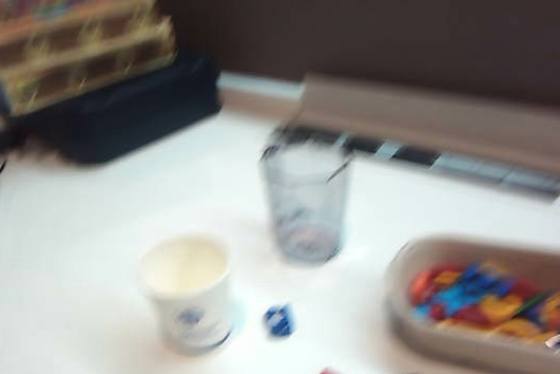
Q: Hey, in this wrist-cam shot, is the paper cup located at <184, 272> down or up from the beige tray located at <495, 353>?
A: up
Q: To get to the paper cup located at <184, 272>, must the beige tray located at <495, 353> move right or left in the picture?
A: left
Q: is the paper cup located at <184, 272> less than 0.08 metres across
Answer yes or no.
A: yes
